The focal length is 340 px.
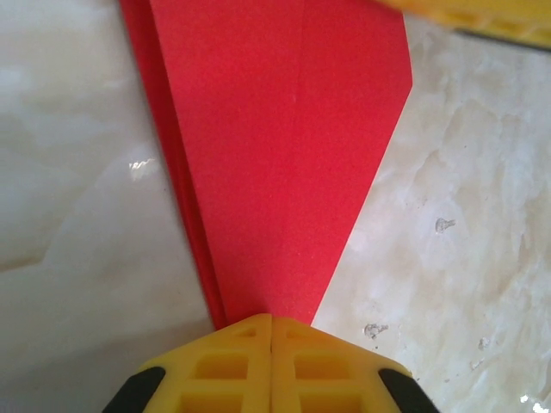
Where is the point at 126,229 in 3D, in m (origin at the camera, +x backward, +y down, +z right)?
(-0.076, 0.004, -0.032)

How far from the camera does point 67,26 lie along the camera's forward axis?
67 mm

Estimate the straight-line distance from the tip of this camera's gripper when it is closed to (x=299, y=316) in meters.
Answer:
0.012

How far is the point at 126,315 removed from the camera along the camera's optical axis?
0.077 meters

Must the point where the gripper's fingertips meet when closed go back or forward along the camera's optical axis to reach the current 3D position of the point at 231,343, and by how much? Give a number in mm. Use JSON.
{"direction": "back", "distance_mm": 20}

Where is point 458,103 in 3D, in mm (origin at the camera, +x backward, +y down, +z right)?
(-139, -44, 78)

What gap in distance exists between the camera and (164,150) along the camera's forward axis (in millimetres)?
78

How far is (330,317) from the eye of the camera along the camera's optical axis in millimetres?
110

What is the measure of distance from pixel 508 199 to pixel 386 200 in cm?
9.0

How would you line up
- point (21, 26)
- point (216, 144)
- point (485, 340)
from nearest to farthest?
point (21, 26) → point (216, 144) → point (485, 340)

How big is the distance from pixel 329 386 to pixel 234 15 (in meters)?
0.086

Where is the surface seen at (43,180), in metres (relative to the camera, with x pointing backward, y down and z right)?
(-0.067, -0.006, -0.045)

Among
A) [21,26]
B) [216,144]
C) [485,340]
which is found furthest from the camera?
[485,340]

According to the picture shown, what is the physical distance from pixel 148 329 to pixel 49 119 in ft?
0.166

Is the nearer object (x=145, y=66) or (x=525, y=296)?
(x=145, y=66)

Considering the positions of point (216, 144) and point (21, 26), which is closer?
point (21, 26)

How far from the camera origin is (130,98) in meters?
0.074

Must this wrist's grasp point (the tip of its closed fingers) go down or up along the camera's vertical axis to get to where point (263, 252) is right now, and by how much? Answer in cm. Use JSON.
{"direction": "up", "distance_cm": 2.2}

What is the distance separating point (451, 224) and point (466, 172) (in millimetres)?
24

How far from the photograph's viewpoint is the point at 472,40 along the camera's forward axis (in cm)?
14.1

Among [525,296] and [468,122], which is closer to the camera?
[468,122]

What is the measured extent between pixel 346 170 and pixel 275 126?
0.030 meters

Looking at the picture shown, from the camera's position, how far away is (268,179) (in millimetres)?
94

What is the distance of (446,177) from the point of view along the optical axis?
138 mm

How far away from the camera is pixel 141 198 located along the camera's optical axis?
0.077 metres

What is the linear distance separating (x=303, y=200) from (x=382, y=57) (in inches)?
2.29

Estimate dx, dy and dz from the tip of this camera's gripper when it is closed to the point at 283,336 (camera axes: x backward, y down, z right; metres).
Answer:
(0.017, -0.005, 0.002)
